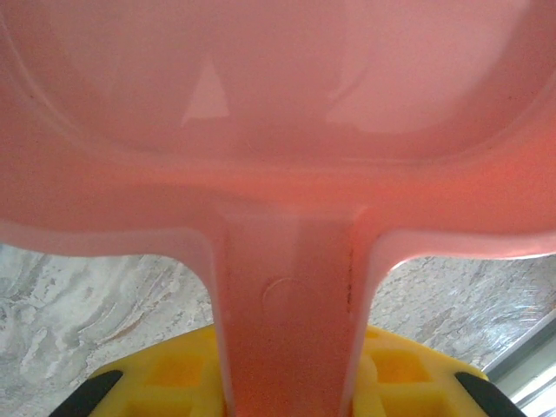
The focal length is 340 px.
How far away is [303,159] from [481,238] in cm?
3.8

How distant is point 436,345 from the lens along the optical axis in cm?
16.4

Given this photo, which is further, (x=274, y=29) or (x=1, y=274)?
(x=1, y=274)

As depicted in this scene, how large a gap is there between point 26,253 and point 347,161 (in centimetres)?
10.8

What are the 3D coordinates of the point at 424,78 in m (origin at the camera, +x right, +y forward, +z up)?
(0.032, 0.076, 0.029)

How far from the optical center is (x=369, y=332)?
80 mm

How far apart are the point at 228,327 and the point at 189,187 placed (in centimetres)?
2.8

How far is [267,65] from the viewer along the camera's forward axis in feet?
0.246

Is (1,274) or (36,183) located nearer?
(36,183)

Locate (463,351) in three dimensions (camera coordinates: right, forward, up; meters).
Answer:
(0.091, 0.170, -0.072)

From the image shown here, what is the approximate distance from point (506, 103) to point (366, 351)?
0.062 m

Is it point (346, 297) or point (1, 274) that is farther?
point (1, 274)

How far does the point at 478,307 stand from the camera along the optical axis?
15.1cm

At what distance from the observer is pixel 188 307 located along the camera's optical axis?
133mm

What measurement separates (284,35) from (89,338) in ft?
0.447

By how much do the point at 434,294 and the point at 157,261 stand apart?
0.368ft

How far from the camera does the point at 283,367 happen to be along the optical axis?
0.206 feet

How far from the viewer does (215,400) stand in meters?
0.061

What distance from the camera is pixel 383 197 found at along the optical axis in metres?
0.067

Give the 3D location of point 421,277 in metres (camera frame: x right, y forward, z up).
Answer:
(0.056, 0.137, -0.028)

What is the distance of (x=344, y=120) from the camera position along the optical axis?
0.078 metres
